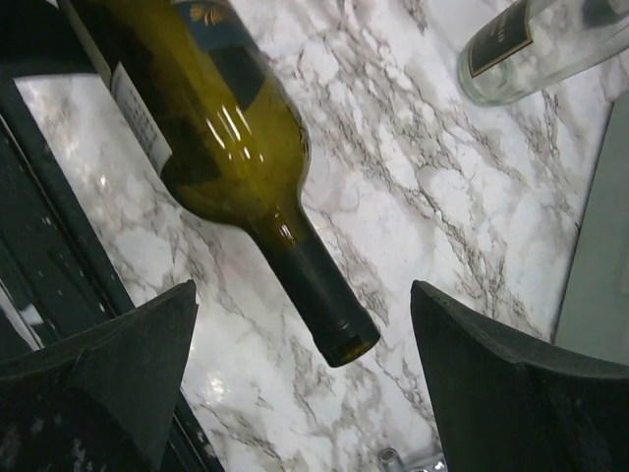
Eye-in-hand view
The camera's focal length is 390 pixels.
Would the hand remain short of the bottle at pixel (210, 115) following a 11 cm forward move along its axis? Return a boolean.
false
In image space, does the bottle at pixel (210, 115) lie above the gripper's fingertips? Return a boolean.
true
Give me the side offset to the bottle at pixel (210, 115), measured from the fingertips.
3.6 cm left
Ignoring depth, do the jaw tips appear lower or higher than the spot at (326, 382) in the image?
higher
